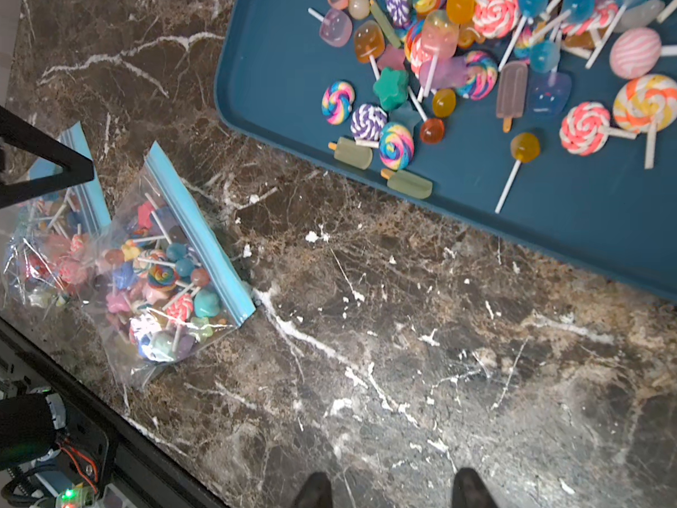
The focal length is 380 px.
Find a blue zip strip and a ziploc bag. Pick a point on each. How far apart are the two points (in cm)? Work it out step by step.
Blue zip strip: at (183, 203), depth ≈ 30.6 cm
Ziploc bag: at (171, 299), depth ≈ 30.2 cm
Difference across the image ≈ 7.3 cm
Depth difference = 30.6 − 30.2 = 0.4 cm
Total distance = √(difference across the image² + depth difference²) = √(7.3² + 0.4²) = 7.3 cm
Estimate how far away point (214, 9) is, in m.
0.318
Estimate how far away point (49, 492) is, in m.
0.392
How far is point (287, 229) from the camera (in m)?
0.284
